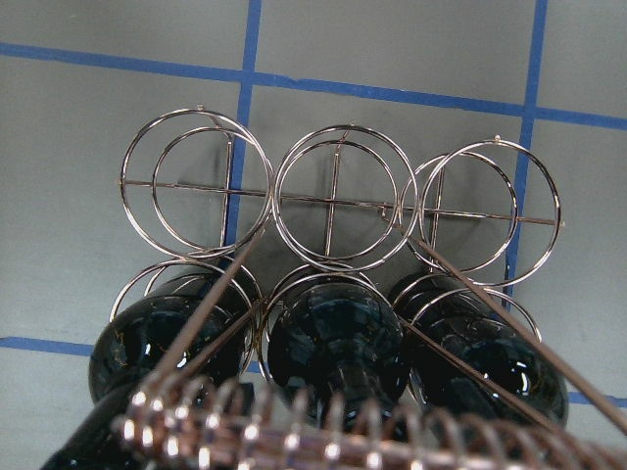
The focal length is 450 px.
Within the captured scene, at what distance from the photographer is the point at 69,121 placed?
0.365m

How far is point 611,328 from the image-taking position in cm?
38.9

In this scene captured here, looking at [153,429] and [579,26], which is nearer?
[153,429]

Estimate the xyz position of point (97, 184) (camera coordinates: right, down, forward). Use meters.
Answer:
(-0.181, -0.039, 0.369)

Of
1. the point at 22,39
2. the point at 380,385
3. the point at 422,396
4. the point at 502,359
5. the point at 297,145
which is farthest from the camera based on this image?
the point at 22,39

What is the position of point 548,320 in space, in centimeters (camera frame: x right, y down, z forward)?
(19.6, 7.6, 38.7)

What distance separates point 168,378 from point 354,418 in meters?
0.088

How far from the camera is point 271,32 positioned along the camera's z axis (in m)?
0.366

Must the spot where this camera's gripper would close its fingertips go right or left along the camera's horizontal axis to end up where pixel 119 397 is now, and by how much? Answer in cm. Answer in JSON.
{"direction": "left", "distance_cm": 8.8}

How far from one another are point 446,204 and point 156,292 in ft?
0.784

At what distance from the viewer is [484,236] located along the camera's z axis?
38.1 cm

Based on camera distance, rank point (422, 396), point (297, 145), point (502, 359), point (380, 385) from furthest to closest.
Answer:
point (297, 145)
point (422, 396)
point (502, 359)
point (380, 385)

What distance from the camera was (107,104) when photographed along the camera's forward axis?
365 millimetres

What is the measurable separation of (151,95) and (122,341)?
0.735ft

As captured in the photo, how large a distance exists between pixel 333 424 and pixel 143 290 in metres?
0.291

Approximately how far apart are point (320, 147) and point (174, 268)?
0.509 feet

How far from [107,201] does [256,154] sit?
0.419 feet

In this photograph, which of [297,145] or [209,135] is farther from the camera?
[209,135]

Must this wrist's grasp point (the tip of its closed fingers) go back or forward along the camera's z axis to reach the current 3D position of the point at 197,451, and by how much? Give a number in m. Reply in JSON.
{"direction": "back", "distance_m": 0.047}

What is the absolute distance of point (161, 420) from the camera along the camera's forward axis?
4.87 inches

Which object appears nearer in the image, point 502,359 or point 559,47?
point 502,359

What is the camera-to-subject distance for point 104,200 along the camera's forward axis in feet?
1.214

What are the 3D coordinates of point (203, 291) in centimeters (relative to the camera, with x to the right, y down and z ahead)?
(-6.8, 3.5, 26.5)

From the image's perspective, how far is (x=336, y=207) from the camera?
376 mm

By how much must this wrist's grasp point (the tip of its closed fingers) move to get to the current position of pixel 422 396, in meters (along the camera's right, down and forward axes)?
(0.045, 0.029, 0.085)

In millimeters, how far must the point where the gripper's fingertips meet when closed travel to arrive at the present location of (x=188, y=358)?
86

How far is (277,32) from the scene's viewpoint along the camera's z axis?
36.6 cm
